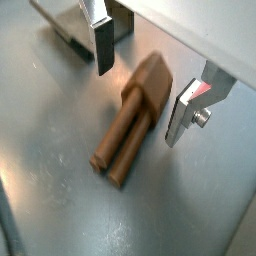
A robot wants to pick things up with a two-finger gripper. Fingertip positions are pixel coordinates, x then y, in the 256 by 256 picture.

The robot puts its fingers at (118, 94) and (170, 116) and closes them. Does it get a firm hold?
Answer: Yes

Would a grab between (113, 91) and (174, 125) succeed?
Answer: Yes

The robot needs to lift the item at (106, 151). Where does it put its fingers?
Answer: [[113, 106], [165, 126]]

